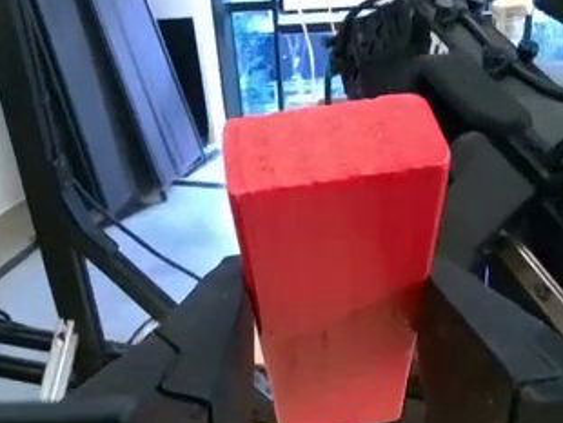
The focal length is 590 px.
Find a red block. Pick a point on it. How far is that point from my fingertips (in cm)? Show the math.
Where the fingertips would meet: at (328, 278), depth ≈ 10.9 cm
Red block: at (338, 167), depth ≈ 7.8 cm
Forward = object depth − fingertip depth = 7.8 − 10.9 = -3.1 cm
Right of the fingertips ≈ -0.2 cm
Down from the fingertips ≈ -2.0 cm
Total distance = √(forward² + right² + down²) = √((-3.1)² + (-0.2)² + (-2.0)²) = 3.7 cm
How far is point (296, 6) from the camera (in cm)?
304.0
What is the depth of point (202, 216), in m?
3.01
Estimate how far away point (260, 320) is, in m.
0.10
